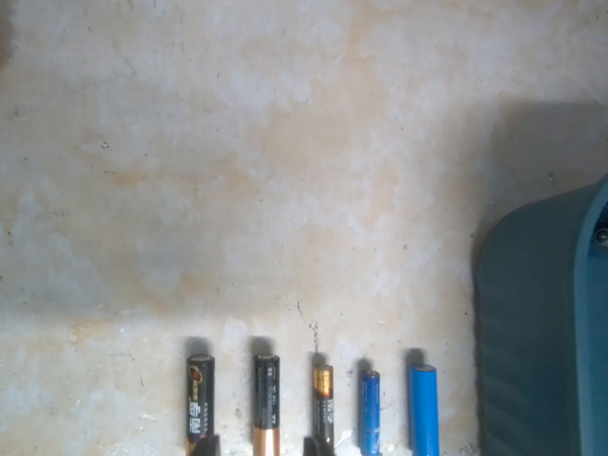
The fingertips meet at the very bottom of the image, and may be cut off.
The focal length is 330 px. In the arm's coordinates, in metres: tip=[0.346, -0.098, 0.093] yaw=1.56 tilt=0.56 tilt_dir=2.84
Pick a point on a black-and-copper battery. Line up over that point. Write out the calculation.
Black-and-copper battery: at (267, 432)
Where the gripper would land: (245, 377)
Offset right in the image: about 0.010 m
Offset up in the image: about -0.022 m
Image right, in the arm's axes = (cos(yaw), sin(yaw)) = (cos(1.56), sin(1.56)) = (0.011, 1.000)
Image up, in the arm's axes = (-sin(yaw), cos(yaw)) = (-1.000, 0.011)
Move = offset right * image right + offset up * image up = 0.010 * (0.011, 1.000) + (-0.022) * (-1.000, 0.011) = (0.022, 0.010) m
Target = tip + move = (0.346, -0.098) + (0.022, 0.010) = (0.368, -0.088) m
Length of the move = sqrt(0.022^2 + 0.010^2) = 0.024 m
Lined up already (within 0.02 m)? 0.024 >= 0.02, so no
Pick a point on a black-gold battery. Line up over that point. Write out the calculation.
Black-gold battery: at (322, 371)
Where the gripper would land: (245, 377)
Offset right in the image: about 0.040 m
Offset up in the image: about 0.003 m
Image right, in the arm's axes = (cos(yaw), sin(yaw)) = (cos(1.56), sin(1.56)) = (0.011, 1.000)
Image up, in the arm's axes = (-sin(yaw), cos(yaw)) = (-1.000, 0.011)
Move = offset right * image right + offset up * image up = 0.040 * (0.011, 1.000) + 0.003 * (-1.000, 0.011) = (-0.003, 0.040) m
Target = tip + move = (0.346, -0.098) + (-0.003, 0.040) = (0.343, -0.058) m
Length of the move = sqrt((-0.003)^2 + 0.040^2) = 0.040 m
Lined up already (within 0.02 m)? 0.040 >= 0.02, so no
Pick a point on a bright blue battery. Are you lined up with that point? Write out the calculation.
Bright blue battery: at (423, 376)
Where the gripper would land: (245, 377)
Offset right in the image: about 0.096 m
Offset up in the image: about 0.000 m
Image right, in the arm's axes = (cos(yaw), sin(yaw)) = (cos(1.56), sin(1.56)) = (0.011, 1.000)
Image up, in the arm's axes = (-sin(yaw), cos(yaw)) = (-1.000, 0.011)
Move = offset right * image right + offset up * image up = 0.096 * (0.011, 1.000) + 0.000 * (-1.000, 0.011) = (0.001, 0.096) m
Target = tip + move = (0.346, -0.098) + (0.001, 0.096) = (0.347, -0.002) m
Length of the move = sqrt(0.001^2 + 0.096^2) = 0.096 m
Lined up (within 0.02 m)? 0.096 >= 0.02, so no
